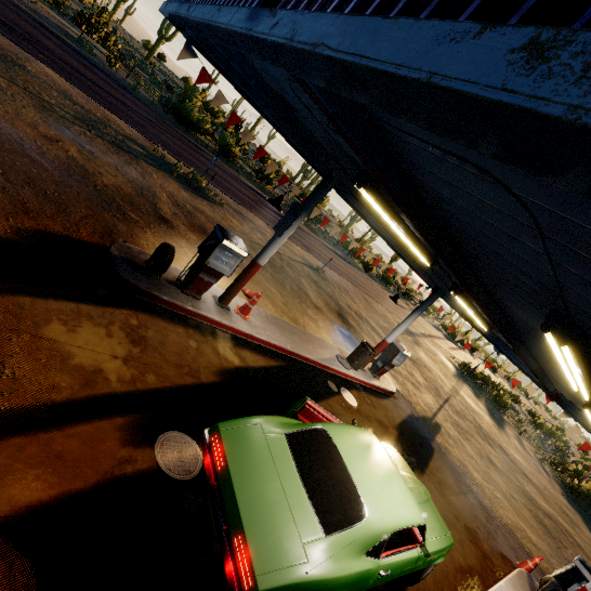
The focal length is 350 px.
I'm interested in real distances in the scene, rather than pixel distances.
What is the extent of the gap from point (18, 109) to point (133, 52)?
4328 cm

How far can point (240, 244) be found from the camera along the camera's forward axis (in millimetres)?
7376

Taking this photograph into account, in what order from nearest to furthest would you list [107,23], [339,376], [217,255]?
[217,255], [339,376], [107,23]

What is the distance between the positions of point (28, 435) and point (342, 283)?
2067cm

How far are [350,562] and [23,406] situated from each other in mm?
3799

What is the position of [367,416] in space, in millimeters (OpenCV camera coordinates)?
(2113, 3499, 10021)

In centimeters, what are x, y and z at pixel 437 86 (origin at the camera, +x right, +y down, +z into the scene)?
(39, -57, 91)

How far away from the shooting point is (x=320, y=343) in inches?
445

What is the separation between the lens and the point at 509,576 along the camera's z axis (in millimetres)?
8198

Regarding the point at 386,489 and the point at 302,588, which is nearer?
the point at 302,588

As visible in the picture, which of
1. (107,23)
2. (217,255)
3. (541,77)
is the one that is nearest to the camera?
(541,77)

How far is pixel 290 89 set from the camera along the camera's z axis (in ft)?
14.6

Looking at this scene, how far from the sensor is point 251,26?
7.39 feet

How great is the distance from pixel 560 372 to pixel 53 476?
8108mm

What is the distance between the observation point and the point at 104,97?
1499 centimetres

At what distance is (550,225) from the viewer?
1.80 metres

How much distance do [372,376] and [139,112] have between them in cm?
1725

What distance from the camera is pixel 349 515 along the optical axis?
3.86 meters

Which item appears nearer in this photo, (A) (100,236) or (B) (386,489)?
(B) (386,489)

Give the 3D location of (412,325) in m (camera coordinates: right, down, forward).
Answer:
(11.53, 2.90, 33.36)

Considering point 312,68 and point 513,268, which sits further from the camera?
point 513,268

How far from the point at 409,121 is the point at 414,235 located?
5.69 metres

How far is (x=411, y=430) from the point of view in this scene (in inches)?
468
